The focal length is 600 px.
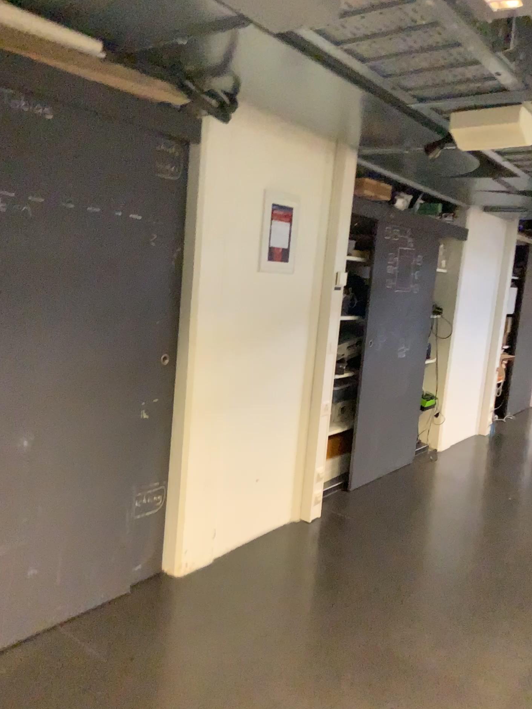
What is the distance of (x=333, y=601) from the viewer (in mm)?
2807

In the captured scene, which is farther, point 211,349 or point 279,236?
point 279,236

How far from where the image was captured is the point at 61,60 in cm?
194

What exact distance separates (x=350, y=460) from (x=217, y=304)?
1941mm

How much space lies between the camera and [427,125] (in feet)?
8.31

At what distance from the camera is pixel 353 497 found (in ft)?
13.7

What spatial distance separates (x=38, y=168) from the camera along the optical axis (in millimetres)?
2098

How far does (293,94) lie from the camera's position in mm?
2571

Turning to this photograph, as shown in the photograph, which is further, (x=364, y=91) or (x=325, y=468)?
(x=325, y=468)

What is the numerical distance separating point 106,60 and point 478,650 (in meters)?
2.68

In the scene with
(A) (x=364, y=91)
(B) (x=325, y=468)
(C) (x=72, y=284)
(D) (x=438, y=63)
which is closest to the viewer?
(D) (x=438, y=63)

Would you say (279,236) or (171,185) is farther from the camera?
(279,236)

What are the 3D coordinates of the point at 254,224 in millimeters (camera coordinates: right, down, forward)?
(-58, -645, 3003)

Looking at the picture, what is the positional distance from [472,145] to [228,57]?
3.19 feet

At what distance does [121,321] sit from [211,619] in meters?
1.32

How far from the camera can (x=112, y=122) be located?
2304mm

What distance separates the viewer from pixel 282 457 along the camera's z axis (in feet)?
11.6

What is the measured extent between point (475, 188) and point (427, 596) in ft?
8.61

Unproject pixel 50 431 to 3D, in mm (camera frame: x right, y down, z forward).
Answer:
(-817, 293, 2287)

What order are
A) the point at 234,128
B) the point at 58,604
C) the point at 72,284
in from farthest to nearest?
the point at 234,128, the point at 58,604, the point at 72,284

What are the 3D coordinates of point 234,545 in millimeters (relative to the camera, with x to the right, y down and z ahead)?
(-170, 1028, 3255)

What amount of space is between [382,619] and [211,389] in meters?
1.30

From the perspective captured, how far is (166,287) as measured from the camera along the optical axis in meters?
2.67
